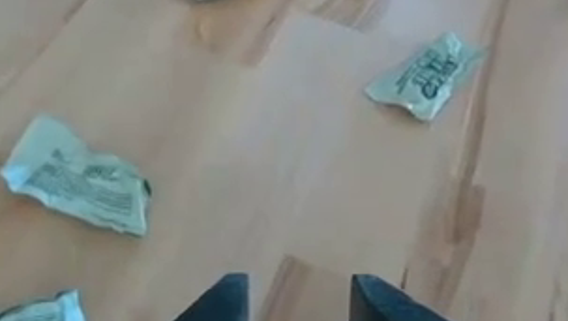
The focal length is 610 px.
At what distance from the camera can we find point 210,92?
26.4 centimetres

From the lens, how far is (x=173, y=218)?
22.4 cm

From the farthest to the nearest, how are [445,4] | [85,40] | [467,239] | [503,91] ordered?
1. [445,4]
2. [503,91]
3. [85,40]
4. [467,239]

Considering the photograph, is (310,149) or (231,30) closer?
(310,149)

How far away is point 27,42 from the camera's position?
0.868ft

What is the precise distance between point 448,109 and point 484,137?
0.066 feet

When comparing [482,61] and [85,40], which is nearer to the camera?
[85,40]

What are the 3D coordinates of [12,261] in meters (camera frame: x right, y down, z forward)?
(-0.094, 0.035, 0.204)

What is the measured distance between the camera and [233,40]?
0.934ft

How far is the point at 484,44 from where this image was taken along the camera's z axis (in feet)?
1.019

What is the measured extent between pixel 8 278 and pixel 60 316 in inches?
1.07

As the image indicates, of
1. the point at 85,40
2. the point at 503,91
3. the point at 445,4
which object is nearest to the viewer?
the point at 85,40

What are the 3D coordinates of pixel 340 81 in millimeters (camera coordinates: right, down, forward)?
(25, -35, 280)

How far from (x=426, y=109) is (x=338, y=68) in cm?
4.4

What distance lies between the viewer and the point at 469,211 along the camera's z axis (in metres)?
0.248

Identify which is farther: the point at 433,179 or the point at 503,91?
the point at 503,91

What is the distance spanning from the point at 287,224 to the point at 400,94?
0.086 meters

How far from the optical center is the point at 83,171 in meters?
0.225

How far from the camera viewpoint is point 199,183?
236 millimetres

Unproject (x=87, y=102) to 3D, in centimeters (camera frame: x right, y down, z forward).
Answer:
(-8.1, -2.4, 25.0)

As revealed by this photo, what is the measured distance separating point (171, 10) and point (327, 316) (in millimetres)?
162

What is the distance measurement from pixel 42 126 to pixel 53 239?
46mm

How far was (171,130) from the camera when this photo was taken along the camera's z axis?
24.9 cm
